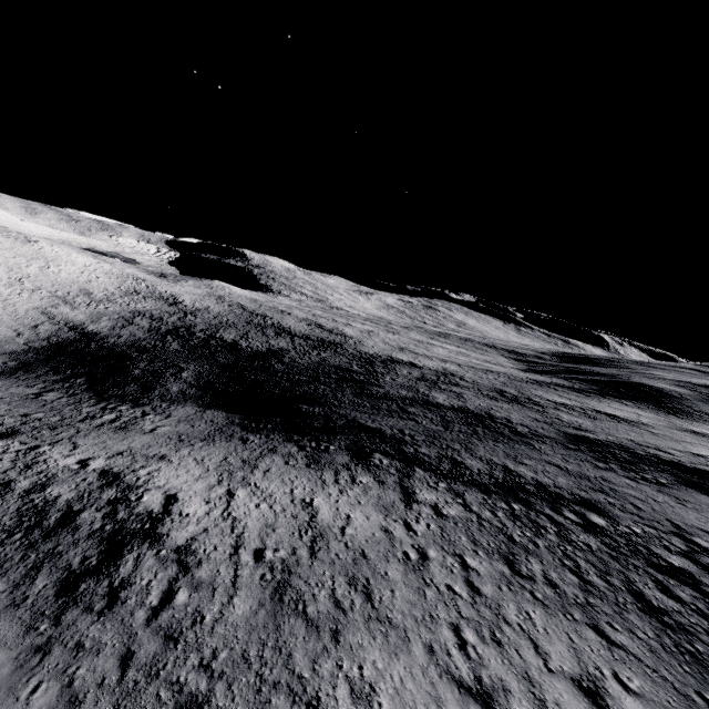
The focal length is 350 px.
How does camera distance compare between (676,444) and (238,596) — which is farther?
(676,444)

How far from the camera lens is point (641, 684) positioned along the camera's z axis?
32.7 ft

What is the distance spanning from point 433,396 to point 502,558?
3206cm

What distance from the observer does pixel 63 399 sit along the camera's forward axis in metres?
36.4

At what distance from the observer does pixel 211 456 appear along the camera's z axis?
23797 millimetres

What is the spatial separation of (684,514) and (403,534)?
17.6m

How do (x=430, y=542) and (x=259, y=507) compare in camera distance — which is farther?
(x=259, y=507)

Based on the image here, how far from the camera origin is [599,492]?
75.0 feet

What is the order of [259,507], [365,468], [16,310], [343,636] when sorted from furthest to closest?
[16,310], [365,468], [259,507], [343,636]

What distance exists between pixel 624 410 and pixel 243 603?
61130 millimetres

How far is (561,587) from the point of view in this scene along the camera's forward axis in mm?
13633

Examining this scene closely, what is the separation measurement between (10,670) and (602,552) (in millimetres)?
21062

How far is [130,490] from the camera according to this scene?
17.9 meters

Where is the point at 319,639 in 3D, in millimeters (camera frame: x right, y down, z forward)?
(-986, 8059, 10016)

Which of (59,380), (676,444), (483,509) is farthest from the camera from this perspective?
(59,380)

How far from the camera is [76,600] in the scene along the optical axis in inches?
409

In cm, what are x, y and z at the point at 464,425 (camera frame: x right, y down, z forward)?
(1098, 712, 3531)

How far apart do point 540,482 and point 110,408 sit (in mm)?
38476

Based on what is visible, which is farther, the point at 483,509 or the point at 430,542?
the point at 483,509

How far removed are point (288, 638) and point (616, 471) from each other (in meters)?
27.4

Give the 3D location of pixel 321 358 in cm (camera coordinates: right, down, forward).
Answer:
(-604, 72, 6550)

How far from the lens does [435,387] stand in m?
52.2

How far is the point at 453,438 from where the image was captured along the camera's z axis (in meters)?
31.4
